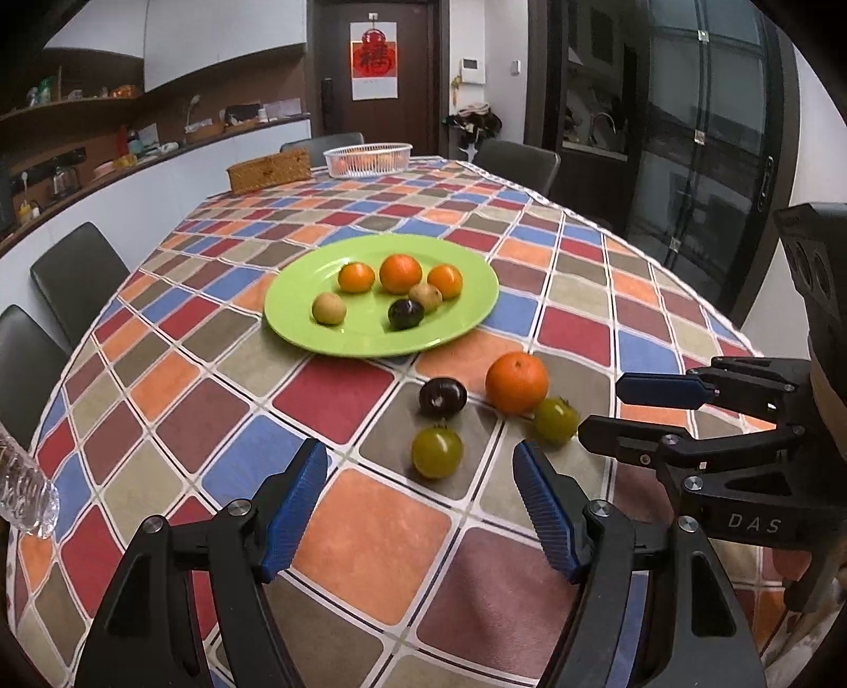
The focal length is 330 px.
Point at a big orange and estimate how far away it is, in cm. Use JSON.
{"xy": [516, 380], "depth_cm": 18.5}
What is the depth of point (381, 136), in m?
1.97
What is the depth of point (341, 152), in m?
0.85
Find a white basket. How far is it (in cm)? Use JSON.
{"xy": [369, 159], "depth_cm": 75.7}
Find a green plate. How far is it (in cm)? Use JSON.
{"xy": [366, 335], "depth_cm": 24.5}
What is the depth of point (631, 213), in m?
1.16
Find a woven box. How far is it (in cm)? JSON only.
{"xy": [280, 168], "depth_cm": 76.7}
